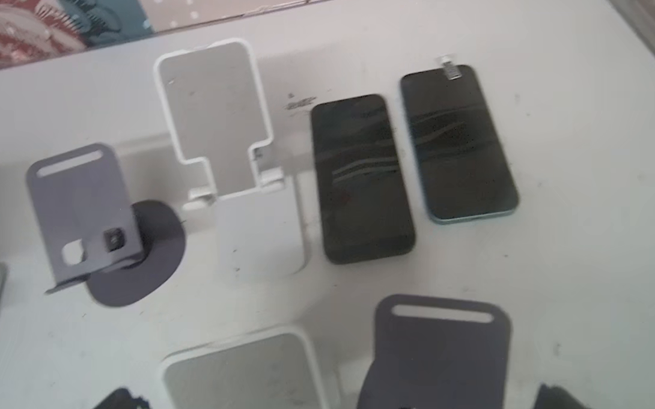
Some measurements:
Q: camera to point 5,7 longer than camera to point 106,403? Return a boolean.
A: True
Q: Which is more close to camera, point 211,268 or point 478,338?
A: Point 478,338.
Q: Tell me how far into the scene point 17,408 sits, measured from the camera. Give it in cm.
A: 29.4 centimetres.
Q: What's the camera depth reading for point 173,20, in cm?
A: 49.8 centimetres.
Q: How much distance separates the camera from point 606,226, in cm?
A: 29.5 centimetres.
